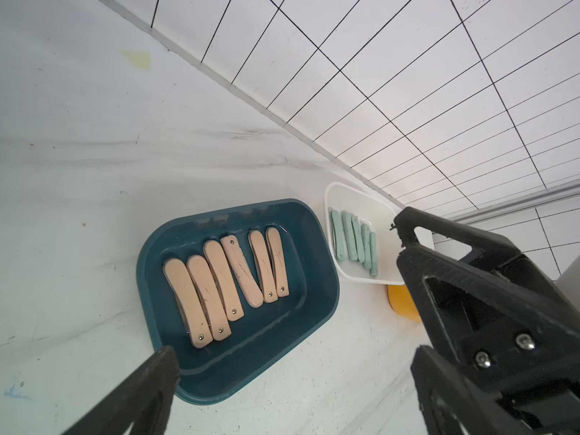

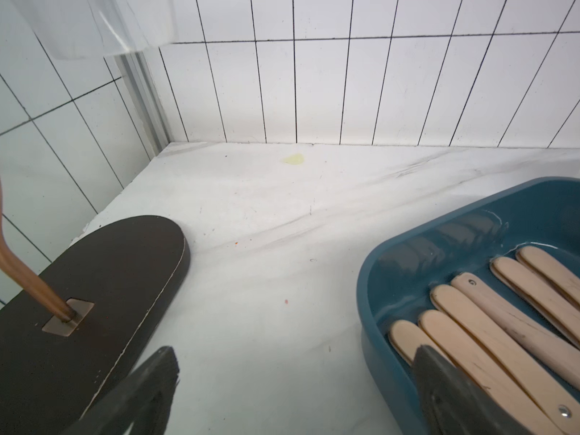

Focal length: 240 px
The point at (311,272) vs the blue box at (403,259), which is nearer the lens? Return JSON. {"answer": "blue box at (403,259)"}
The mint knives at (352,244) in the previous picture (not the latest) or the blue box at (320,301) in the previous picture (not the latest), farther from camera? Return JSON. {"answer": "mint knives"}
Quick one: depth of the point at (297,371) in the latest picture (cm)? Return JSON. {"answer_cm": 16.4}
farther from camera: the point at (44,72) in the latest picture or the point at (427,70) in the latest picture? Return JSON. {"answer": "point at (427,70) in the latest picture"}
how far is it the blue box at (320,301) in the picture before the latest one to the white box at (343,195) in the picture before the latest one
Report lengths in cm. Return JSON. {"answer_cm": 20.5}
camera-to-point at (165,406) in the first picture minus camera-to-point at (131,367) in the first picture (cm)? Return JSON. {"answer_cm": -14.6}
